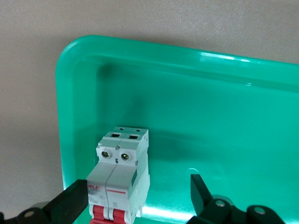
Q: How far is the green tray at [223, 116] from where the fingertips are? Give it in centimeters. Return JSON.
A: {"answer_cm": 9.9}
Q: How far would the fingers have to move in a straight line to touch the white breaker at [119, 181]? Give it in centimeters. Return JSON.
A: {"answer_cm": 3.0}
